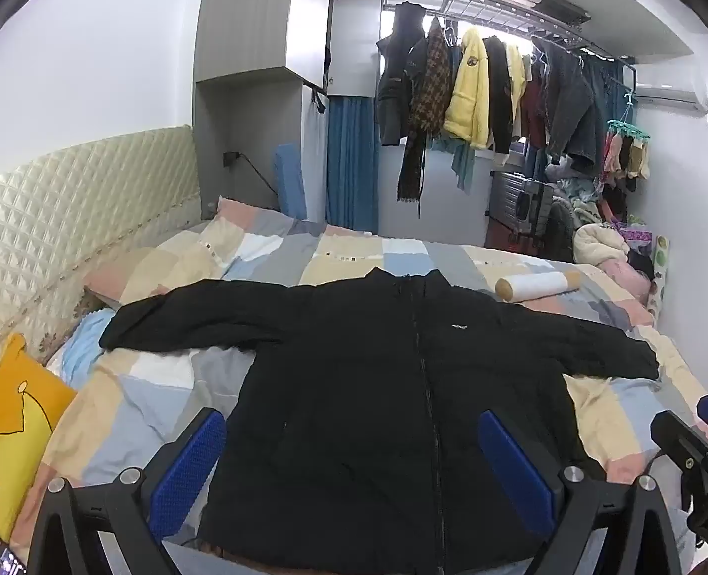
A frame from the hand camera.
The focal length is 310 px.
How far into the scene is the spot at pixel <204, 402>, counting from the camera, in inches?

17.2 in or so.

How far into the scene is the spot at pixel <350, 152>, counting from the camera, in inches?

87.7 in or so.

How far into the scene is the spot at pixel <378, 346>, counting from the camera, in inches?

21.8 in or so.

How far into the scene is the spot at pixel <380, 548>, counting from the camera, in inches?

9.4 in or so.

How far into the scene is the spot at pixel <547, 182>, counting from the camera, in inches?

81.2 in or so.

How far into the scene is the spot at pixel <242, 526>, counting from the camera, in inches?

9.9 in or so.

